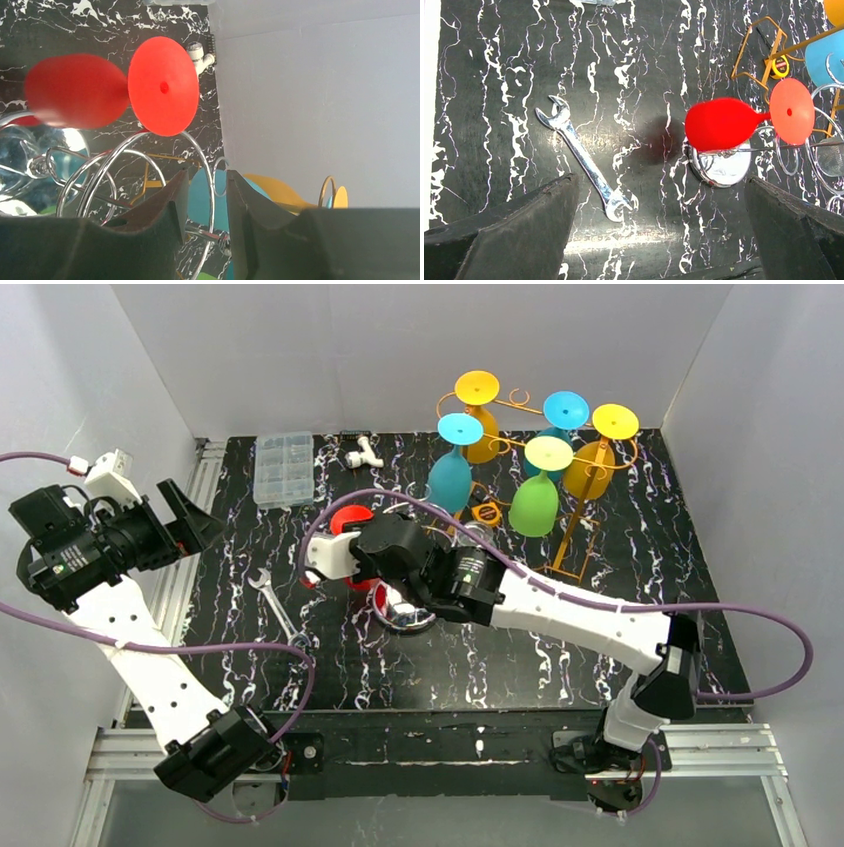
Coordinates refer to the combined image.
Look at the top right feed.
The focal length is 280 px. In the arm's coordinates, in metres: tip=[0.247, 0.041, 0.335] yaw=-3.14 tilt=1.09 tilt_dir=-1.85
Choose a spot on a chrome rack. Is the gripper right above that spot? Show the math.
Chrome rack: at (720, 170)
Going straight down, the gripper lands at: (562, 185)
Offset right in the picture ≈ 0.288 m
Offset up in the picture ≈ 0.032 m
Picture right, in the arm's axes = (cos(yaw), sin(yaw)) = (cos(-3.14), sin(-3.14)) = (-1.000, -0.002)
Picture up, in the arm's axes = (-sin(yaw), cos(yaw)) = (0.002, -1.000)
Move = offset right · picture right + offset up · picture up = 0.288 · (-1.000, -0.002) + 0.032 · (0.002, -1.000) = (-0.288, -0.033) m
Goal = tip + move = (0.247, 0.041) + (-0.288, -0.033) = (-0.041, 0.008) m
Length of the move = √((-0.288)² + (-0.033)²) = 0.290 m
Lined up (within 0.02 m)? 0.290 ≥ 0.02, so no
